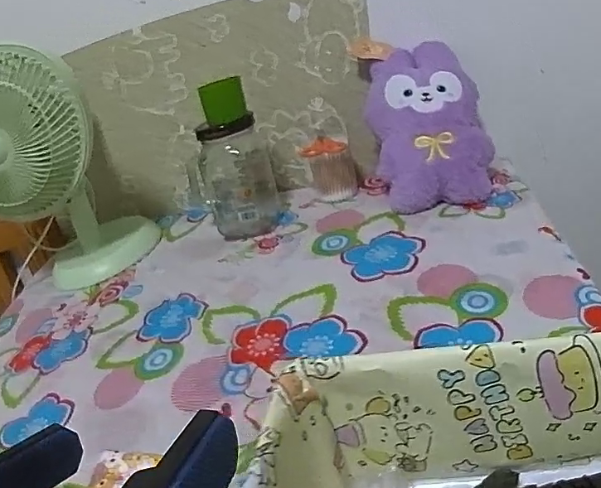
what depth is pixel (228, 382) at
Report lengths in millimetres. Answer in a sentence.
Pixel (228, 382) appears at a camera distance of 389 millimetres.
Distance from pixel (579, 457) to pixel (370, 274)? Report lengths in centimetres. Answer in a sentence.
The distance of pixel (370, 274) from pixel (579, 457) is about 28.3 centimetres.
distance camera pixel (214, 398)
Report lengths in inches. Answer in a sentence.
Measured from the camera, pixel (214, 398) is 14.8 inches away.
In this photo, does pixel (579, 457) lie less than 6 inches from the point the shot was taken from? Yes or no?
No
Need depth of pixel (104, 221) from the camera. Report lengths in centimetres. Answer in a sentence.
The camera sees pixel (104, 221) at a depth of 79.8 centimetres.
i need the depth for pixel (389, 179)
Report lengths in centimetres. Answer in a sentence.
The distance between the lens and pixel (389, 179) is 58.2 centimetres.
